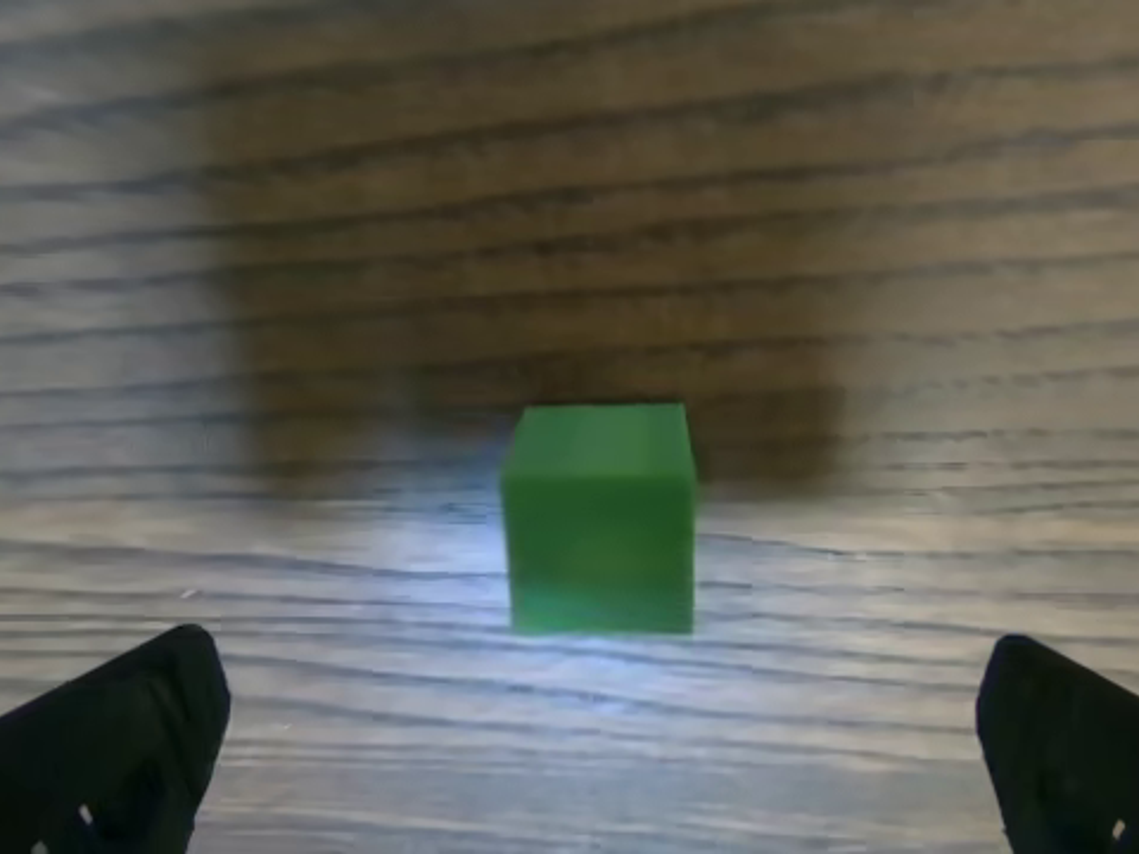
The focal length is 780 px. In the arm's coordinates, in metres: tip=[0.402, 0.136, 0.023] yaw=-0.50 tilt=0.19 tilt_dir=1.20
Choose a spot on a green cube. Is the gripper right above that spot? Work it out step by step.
Green cube: at (596, 475)
Spot straight below the gripper: (602, 629)
Gap right in the picture ≈ -0.001 m
Gap up in the picture ≈ 0.023 m
Picture right, in the arm's axes = (cos(yaw), sin(yaw)) = (cos(-0.50), sin(-0.50)) = (0.878, -0.479)
Picture up, in the arm's axes = (-sin(yaw), cos(yaw)) = (0.479, 0.878)
Move = gap right · picture right + gap up · picture up = -0.001 · (0.878, -0.479) + 0.023 · (0.479, 0.878) = (0.010, 0.021) m
New position = tip + move = (0.402, 0.136) + (0.010, 0.021) = (0.412, 0.157) m
Distance to move = √(0.010² + 0.021²) = 0.023 m
Lined up (within 0.02 m)? 0.023 ≥ 0.02, so no
